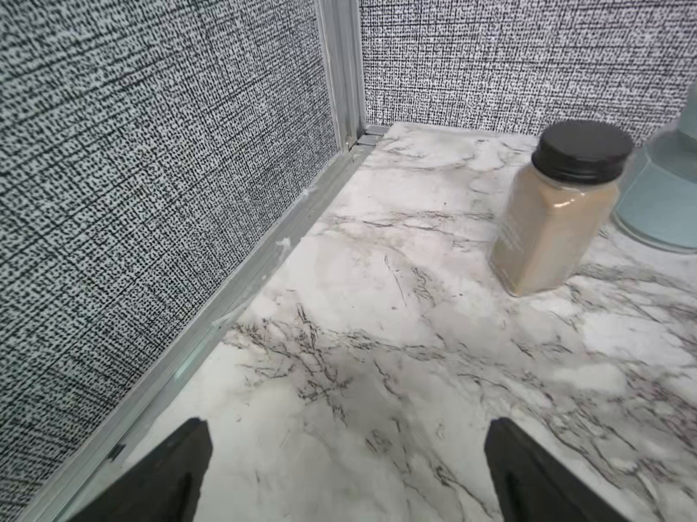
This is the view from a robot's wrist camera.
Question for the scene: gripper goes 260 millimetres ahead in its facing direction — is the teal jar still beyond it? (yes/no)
No
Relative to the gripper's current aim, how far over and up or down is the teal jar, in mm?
235 millimetres to the right / 30 millimetres up
